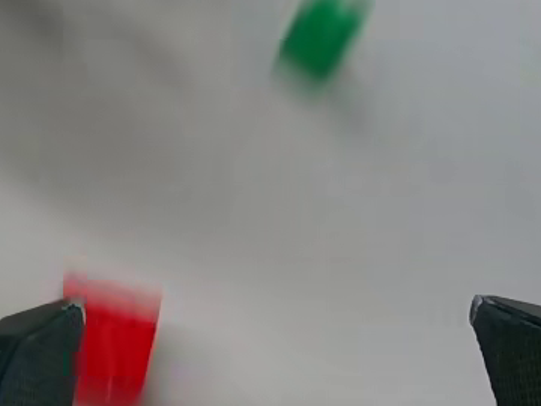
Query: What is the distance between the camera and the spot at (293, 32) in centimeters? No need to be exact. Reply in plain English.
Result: Close to 32 centimeters.
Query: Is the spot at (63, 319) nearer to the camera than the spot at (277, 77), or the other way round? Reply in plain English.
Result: The spot at (63, 319), it seems.
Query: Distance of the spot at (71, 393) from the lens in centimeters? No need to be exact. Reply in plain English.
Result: Its depth is about 9 centimeters.
